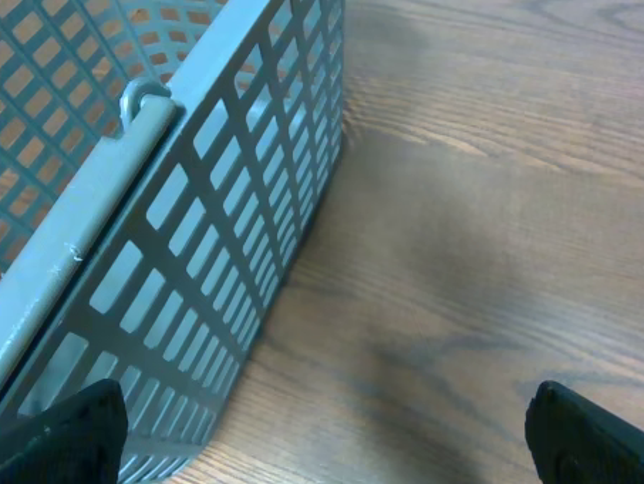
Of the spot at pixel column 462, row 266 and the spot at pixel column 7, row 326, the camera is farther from the spot at pixel column 462, row 266.
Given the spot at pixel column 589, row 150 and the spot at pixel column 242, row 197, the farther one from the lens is the spot at pixel column 589, row 150.
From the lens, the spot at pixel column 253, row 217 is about 10.5 in away.
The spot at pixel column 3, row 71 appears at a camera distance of 13.9 in.
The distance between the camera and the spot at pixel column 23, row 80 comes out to 14.6 in.
